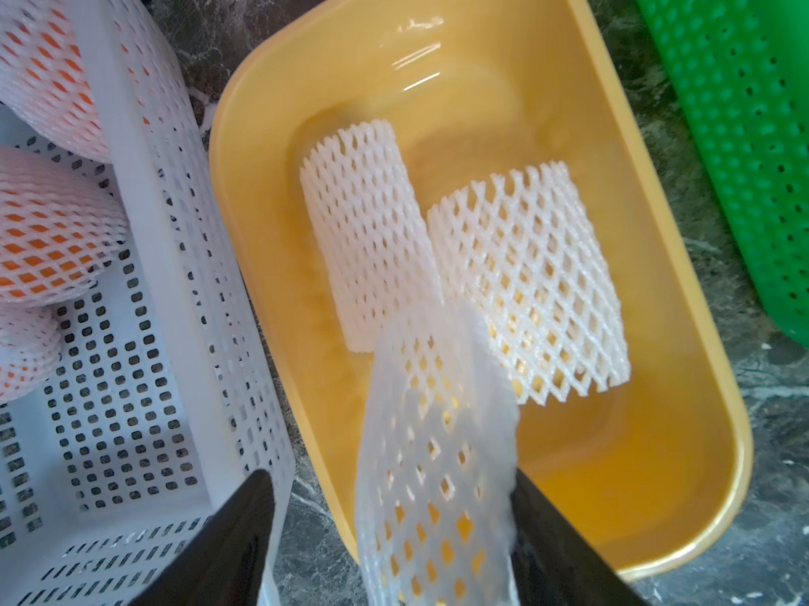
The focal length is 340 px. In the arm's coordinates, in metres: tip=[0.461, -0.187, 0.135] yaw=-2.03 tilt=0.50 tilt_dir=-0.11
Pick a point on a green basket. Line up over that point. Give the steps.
Green basket: at (771, 66)
Spot straight below the gripper: (417, 381)
Offset right in the image ≈ 0.122 m
Offset up in the image ≈ 0.119 m
Image right, in the arm's axes = (cos(yaw), sin(yaw)) = (cos(-2.03), sin(-2.03)) = (-0.443, -0.896)
Image up, in the arm's axes = (-sin(yaw), cos(yaw)) = (0.896, -0.443)
Move = offset right · image right + offset up · image up = 0.122 · (-0.443, -0.896) + 0.119 · (0.896, -0.443) = (0.053, -0.162) m
New position = tip + move = (0.461, -0.187) + (0.053, -0.162) = (0.514, -0.349) m
Length of the move = √(0.053² + (-0.162)²) = 0.170 m
Already lined up (within 0.02 m)? 0.170 ≥ 0.02, so no
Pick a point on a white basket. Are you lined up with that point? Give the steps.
White basket: at (63, 489)
Spot straight below the gripper: (417, 381)
Offset right in the image ≈ -0.265 m
Offset up in the image ≈ -0.086 m
Image right, in the arm's axes = (cos(yaw), sin(yaw)) = (cos(-2.03), sin(-2.03)) = (-0.443, -0.896)
Image up, in the arm's axes = (-sin(yaw), cos(yaw)) = (0.896, -0.443)
Move = offset right · image right + offset up · image up = -0.265 · (-0.443, -0.896) + (-0.086) · (0.896, -0.443) = (0.040, 0.276) m
New position = tip + move = (0.461, -0.187) + (0.040, 0.276) = (0.501, 0.089) m
Length of the move = √(0.040² + 0.276²) = 0.279 m
Lined up (within 0.02 m)? 0.279 ≥ 0.02, so no
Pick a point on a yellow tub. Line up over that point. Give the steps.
Yellow tub: at (491, 83)
Spot straight below the gripper: (417, 381)
Offset right in the image ≈ 0.041 m
Offset up in the image ≈ 0.158 m
Image right, in the arm's axes = (cos(yaw), sin(yaw)) = (cos(-2.03), sin(-2.03)) = (-0.443, -0.896)
Image up, in the arm's axes = (-sin(yaw), cos(yaw)) = (0.896, -0.443)
Move = offset right · image right + offset up · image up = 0.041 · (-0.443, -0.896) + 0.158 · (0.896, -0.443) = (0.123, -0.107) m
New position = tip + move = (0.461, -0.187) + (0.123, -0.107) = (0.584, -0.294) m
Length of the move = √(0.123² + (-0.107)²) = 0.163 m
Already lined up (within 0.02 m)? 0.163 ≥ 0.02, so no
